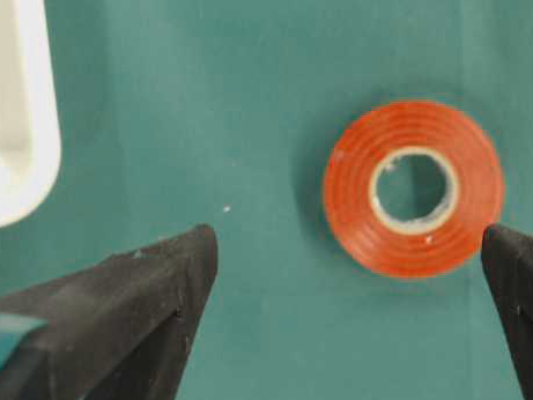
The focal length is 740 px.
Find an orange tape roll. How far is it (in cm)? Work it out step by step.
Pixel: (420, 247)
Endpoints: (323, 189), (503, 189)
Span in the image = 503 - 323 = 180 px
Actual span ≈ 7.4 cm
Depth = focal length * actual span / span in the image = 740 * 7.4 / 180 = 30.4 cm
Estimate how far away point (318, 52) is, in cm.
31.0
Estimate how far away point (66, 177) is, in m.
0.316
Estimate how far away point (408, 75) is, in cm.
31.2
